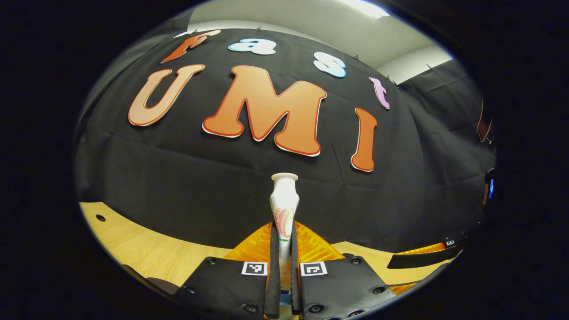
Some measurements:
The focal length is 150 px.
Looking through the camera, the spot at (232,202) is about 388 mm away.
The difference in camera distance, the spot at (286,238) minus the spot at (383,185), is -492 mm.
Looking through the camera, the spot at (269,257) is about 71 mm away.
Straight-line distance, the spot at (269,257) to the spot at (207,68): 629 mm.
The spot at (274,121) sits 447 mm from the camera.
